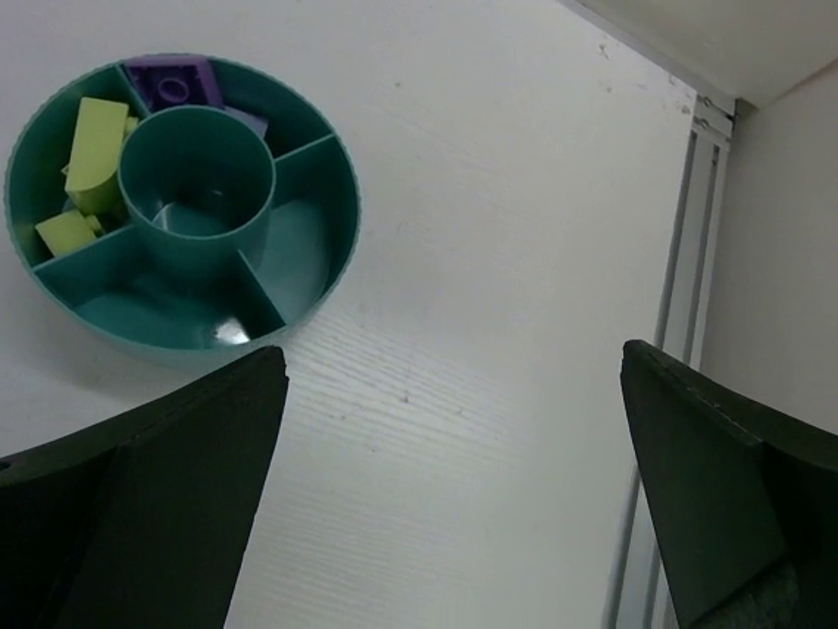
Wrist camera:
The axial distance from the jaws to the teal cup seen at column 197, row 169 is 15.4 cm.
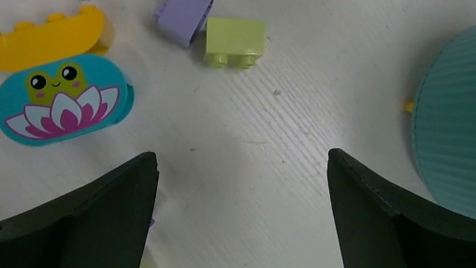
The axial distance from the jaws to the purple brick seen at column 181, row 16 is 8.3 cm.
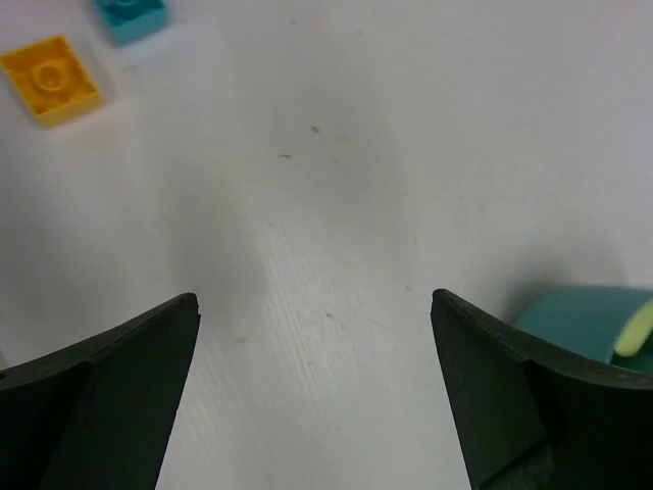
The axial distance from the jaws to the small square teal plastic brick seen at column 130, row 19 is 14.5 cm.
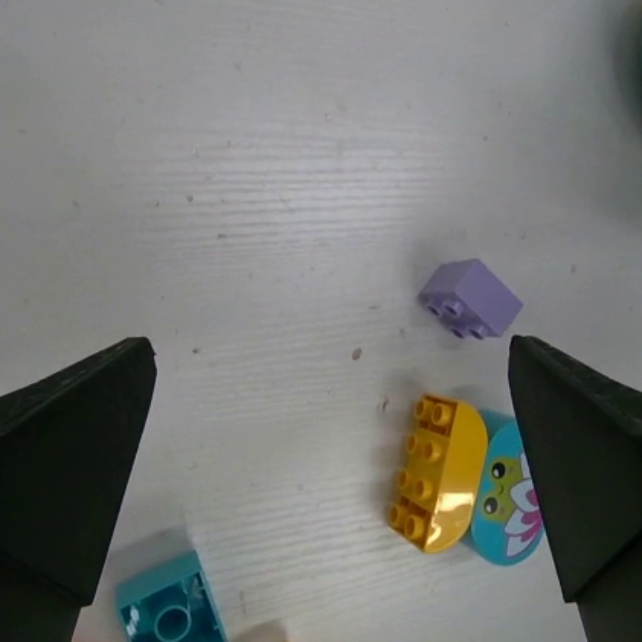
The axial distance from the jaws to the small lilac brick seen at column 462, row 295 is 7.6 cm.
